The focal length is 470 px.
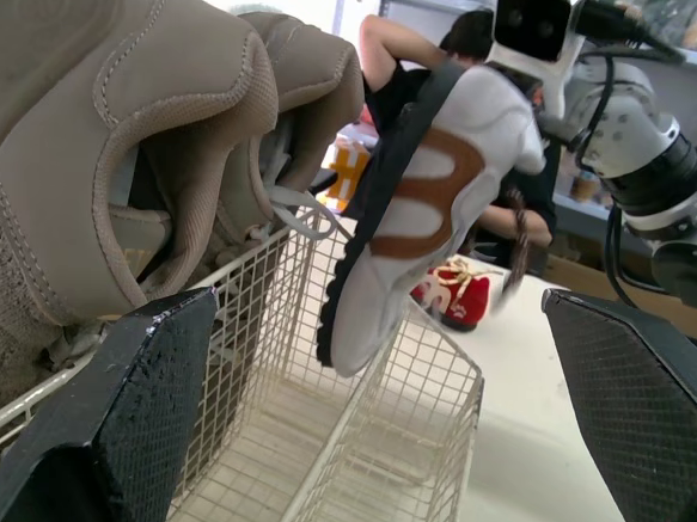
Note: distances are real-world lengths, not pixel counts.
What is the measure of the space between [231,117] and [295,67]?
63mm

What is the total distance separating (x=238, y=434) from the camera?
0.351 meters

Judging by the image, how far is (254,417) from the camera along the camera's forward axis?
36.8 centimetres

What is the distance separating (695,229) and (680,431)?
1.086 feet

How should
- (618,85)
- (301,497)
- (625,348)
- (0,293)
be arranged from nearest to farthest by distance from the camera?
(625,348), (0,293), (301,497), (618,85)

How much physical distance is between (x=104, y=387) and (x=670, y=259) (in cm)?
38.5

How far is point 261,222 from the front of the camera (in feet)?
0.716

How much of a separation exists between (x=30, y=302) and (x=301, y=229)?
12.4 centimetres

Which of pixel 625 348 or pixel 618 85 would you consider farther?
pixel 618 85

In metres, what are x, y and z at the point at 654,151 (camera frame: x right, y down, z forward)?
(0.199, -0.072, 0.310)

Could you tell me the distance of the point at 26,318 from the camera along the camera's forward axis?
0.121m

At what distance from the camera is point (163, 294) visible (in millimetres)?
154

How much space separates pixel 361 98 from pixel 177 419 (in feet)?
0.560

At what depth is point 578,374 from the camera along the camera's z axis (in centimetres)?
8.9

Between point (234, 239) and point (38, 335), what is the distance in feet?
0.332

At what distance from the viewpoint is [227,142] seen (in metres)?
0.156

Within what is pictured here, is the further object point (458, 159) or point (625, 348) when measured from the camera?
point (458, 159)

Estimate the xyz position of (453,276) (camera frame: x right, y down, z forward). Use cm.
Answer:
(12.7, 1.9, 57.3)

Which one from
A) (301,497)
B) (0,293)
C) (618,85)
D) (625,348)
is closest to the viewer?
(625,348)

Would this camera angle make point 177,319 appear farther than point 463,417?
No

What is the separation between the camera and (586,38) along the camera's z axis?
0.839 feet

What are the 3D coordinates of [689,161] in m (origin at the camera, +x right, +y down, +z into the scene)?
(0.223, -0.065, 0.312)

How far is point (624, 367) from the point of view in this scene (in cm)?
7.4
